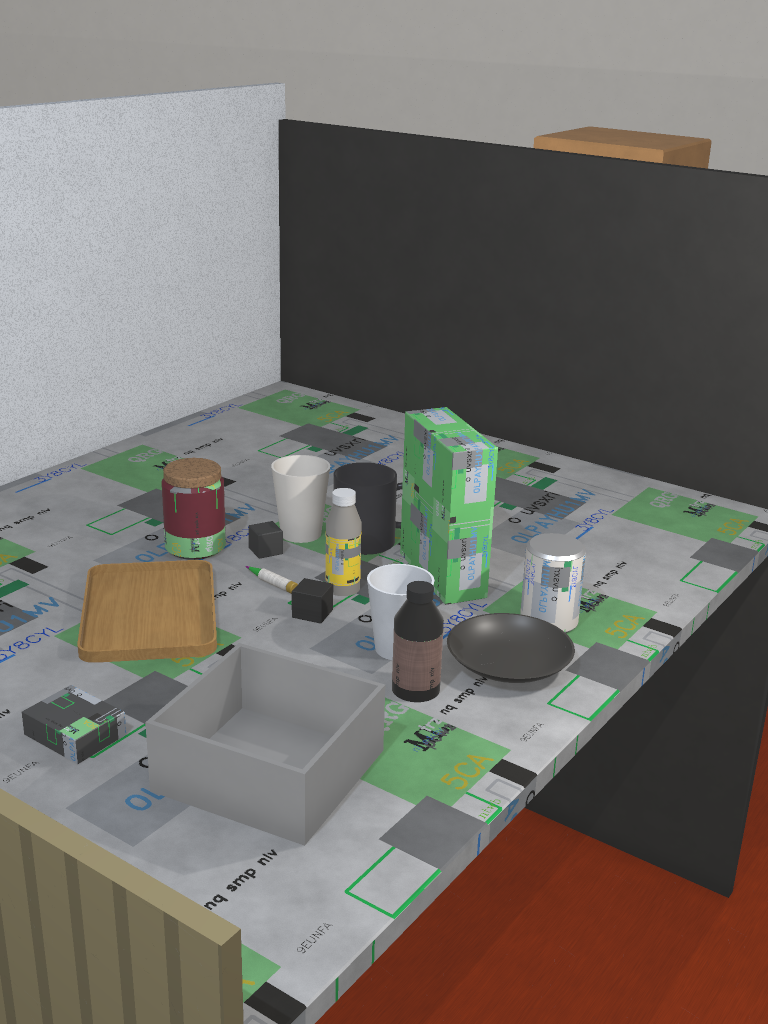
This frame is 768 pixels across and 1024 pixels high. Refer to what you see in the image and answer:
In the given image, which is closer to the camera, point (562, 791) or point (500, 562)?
point (500, 562)

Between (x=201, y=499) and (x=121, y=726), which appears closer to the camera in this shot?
(x=121, y=726)

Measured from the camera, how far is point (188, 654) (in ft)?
4.71

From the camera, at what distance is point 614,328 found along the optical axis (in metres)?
1.94

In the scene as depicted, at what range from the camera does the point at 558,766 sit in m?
1.29

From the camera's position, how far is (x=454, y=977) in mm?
1982

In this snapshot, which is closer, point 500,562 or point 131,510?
point 500,562

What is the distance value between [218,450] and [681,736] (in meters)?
0.95

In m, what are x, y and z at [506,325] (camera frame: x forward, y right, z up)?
(2.051, 0.209, 0.318)

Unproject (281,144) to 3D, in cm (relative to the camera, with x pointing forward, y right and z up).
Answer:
(220.4, -18.8, 67.4)

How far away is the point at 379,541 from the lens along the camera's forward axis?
1.70m

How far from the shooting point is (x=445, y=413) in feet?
5.29

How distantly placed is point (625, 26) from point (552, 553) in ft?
11.28

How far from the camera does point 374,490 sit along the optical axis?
1.66 metres

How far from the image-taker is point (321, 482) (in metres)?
1.69

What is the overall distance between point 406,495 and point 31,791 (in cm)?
66.6

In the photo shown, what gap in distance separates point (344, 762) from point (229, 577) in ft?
1.64
